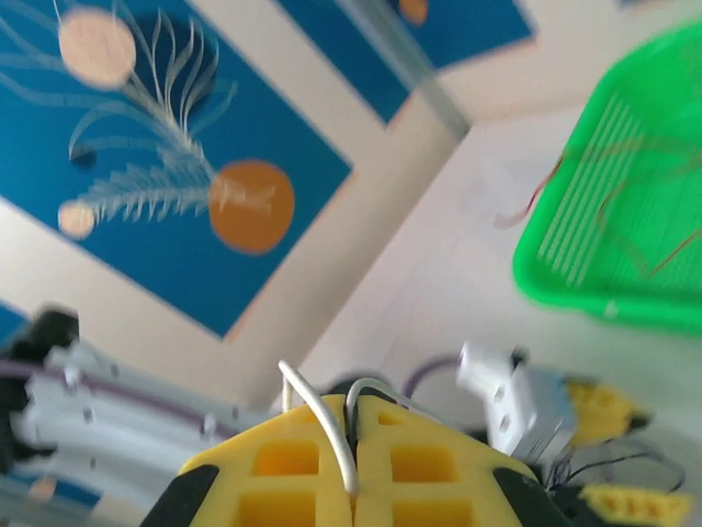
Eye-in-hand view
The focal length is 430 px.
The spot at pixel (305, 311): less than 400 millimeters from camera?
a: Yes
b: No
b
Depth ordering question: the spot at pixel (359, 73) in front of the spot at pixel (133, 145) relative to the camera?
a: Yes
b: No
b
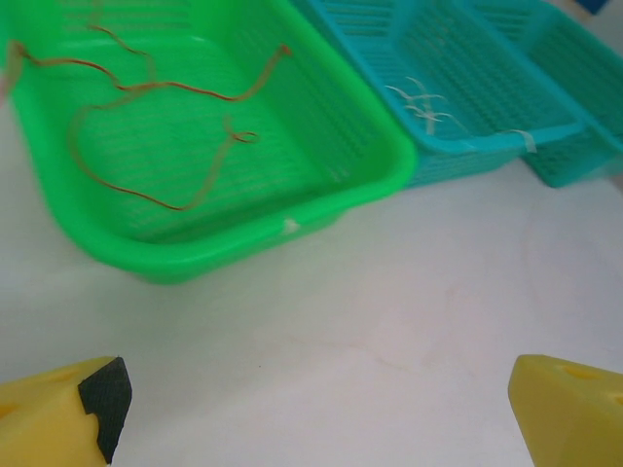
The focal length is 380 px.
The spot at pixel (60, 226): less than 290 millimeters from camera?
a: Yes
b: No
a
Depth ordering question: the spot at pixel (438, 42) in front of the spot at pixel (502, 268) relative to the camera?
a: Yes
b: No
b
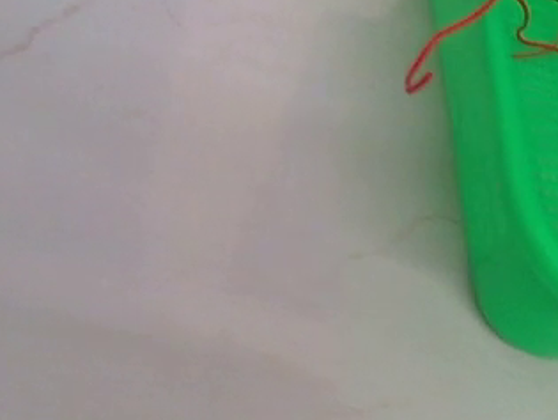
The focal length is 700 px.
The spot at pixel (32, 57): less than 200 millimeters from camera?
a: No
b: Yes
a
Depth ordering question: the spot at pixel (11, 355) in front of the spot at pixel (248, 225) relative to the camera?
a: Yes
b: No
a
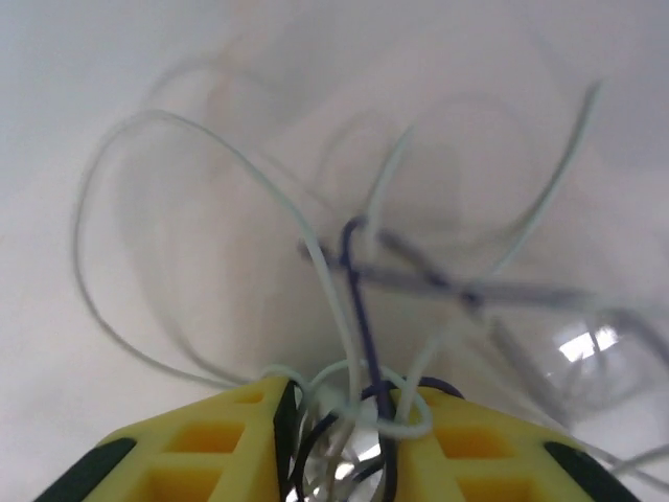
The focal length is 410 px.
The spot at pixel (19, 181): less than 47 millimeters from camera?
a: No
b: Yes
a
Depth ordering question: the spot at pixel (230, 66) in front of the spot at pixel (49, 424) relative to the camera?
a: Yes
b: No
a
